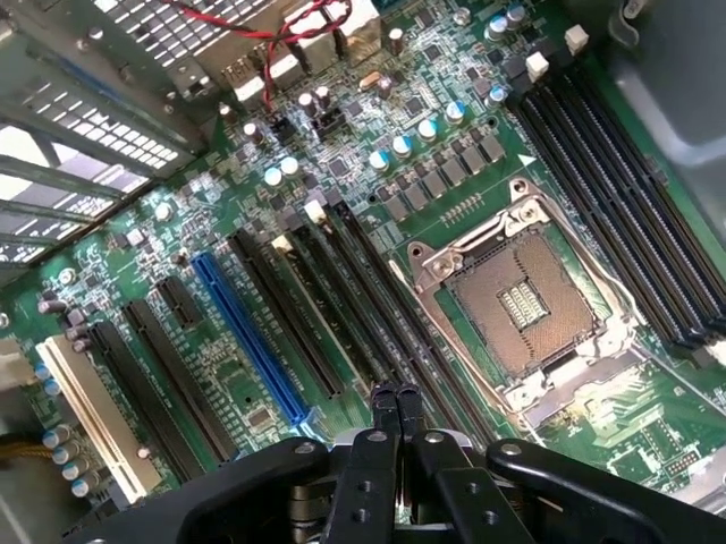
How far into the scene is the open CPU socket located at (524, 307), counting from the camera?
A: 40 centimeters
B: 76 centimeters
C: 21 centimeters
C: 21 centimeters
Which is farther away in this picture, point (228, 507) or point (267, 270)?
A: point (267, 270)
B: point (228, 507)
A: point (267, 270)
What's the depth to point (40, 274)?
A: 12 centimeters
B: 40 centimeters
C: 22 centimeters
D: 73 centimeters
C: 22 centimeters
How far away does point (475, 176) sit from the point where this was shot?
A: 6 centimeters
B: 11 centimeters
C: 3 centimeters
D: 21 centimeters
D: 21 centimeters
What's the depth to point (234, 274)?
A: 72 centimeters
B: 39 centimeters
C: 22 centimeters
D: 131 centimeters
C: 22 centimeters
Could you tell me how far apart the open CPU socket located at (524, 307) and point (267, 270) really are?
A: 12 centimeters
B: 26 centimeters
A: 12 centimeters
